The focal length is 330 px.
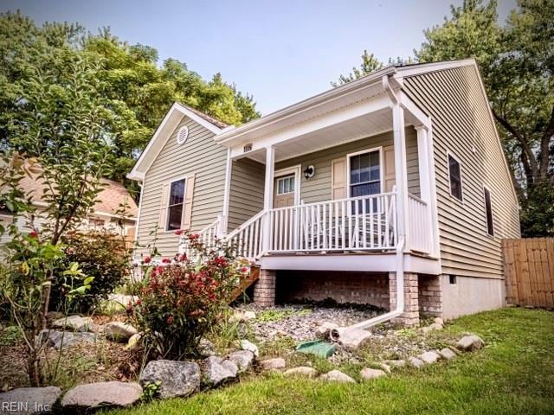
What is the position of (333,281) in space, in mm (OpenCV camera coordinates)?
(1113, 1453, 6578)

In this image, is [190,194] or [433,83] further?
[190,194]

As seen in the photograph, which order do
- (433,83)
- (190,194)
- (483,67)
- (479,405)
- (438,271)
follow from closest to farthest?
(479,405), (438,271), (433,83), (190,194), (483,67)

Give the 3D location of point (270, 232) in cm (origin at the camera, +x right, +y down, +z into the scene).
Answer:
(-12, 47, 638)

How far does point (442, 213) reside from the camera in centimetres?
612

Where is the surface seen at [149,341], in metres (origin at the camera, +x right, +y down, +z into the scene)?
(-1.07, 1.13, 2.82)

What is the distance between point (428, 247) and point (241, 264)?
10.6 ft

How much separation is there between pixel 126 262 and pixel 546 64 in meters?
18.4

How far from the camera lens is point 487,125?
10.2 meters

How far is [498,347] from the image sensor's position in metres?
4.05

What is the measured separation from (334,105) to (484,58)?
14022mm

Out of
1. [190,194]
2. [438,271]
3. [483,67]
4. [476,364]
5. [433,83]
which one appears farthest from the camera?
[483,67]

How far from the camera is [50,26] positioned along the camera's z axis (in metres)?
8.56

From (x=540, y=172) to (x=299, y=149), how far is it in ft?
52.2

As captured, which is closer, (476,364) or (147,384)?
(147,384)

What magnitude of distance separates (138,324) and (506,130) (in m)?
21.9

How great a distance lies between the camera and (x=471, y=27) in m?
15.8

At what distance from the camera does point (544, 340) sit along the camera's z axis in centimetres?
448

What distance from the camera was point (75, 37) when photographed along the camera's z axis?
1512 centimetres

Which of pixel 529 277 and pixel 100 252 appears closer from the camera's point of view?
pixel 100 252

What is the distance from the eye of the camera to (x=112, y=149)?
126 inches

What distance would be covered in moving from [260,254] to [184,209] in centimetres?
358

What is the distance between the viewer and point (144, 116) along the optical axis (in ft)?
57.6
